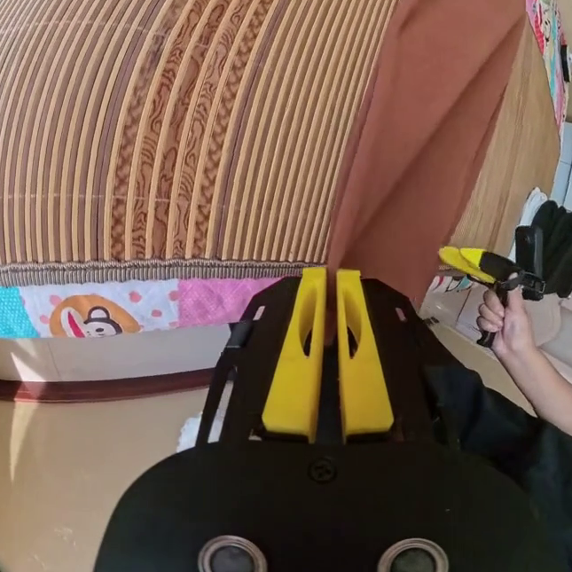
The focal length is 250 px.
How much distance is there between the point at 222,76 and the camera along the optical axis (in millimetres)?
123

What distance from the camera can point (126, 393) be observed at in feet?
2.95

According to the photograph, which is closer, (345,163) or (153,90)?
(153,90)

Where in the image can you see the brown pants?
[427, 107]

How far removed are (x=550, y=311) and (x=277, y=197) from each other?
2.88 meters

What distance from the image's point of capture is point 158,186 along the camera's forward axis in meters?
0.14

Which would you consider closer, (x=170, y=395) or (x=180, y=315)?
(x=180, y=315)

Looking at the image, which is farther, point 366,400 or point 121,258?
point 121,258

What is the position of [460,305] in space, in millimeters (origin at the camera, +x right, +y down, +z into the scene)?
(1933, 241, 2327)

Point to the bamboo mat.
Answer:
(152, 63)

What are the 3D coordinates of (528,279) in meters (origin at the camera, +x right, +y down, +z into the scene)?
(0.344, -0.005, 0.246)

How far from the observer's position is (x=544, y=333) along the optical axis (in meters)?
1.56

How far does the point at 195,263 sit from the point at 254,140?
9.4cm

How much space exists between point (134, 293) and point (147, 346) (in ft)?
3.05

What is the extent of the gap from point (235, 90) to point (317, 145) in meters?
0.08

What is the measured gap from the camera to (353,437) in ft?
0.19

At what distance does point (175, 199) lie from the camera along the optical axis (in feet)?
0.48

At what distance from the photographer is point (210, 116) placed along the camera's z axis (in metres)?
0.13

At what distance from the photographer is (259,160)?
0.531 feet
